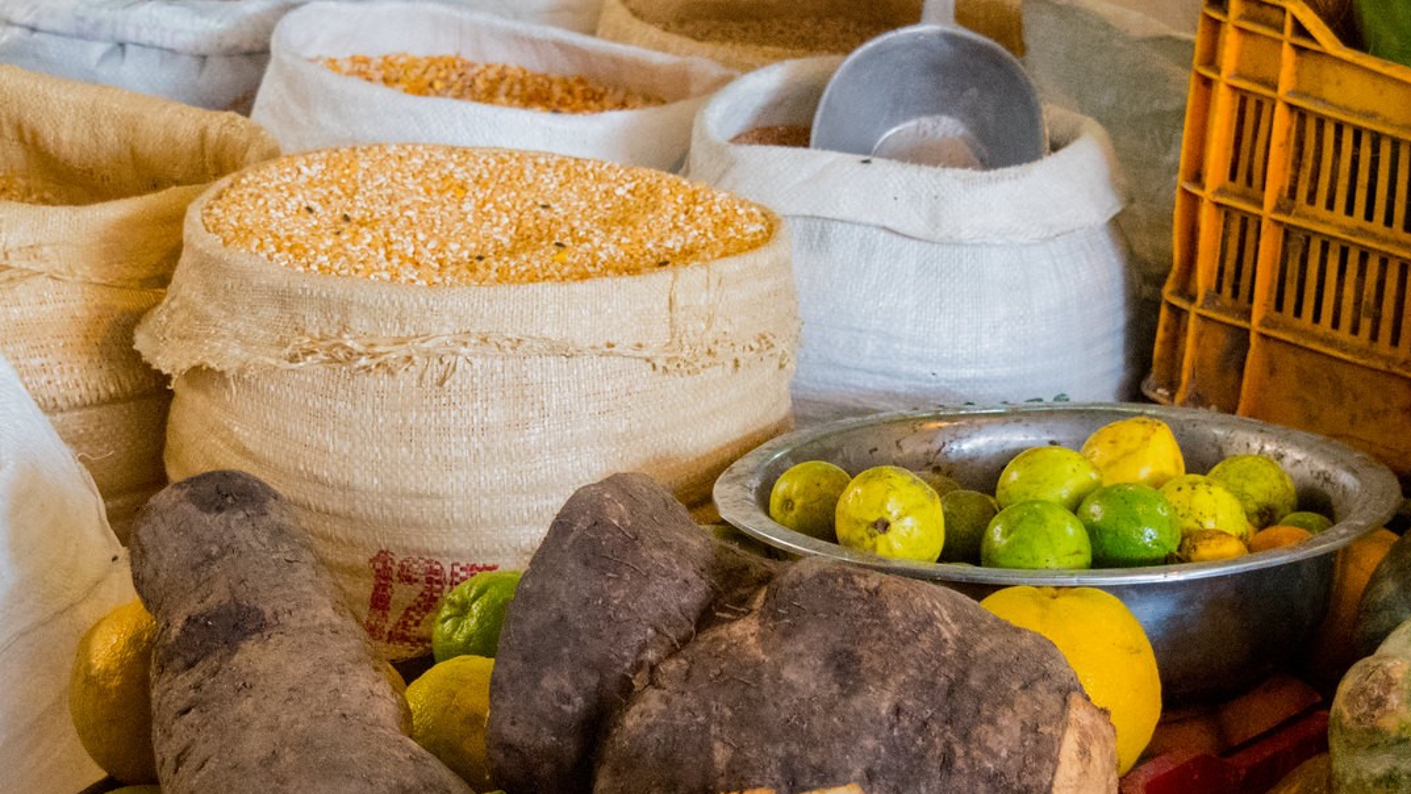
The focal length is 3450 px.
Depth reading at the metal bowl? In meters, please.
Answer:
~2.1 meters
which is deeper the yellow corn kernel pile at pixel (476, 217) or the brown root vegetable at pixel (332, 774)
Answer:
the yellow corn kernel pile
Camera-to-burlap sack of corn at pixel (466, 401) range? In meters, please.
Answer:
~2.3 meters
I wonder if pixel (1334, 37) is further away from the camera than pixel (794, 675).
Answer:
yes
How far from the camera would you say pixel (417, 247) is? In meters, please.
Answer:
~2.4 meters
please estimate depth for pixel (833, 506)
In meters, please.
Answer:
~2.2 meters
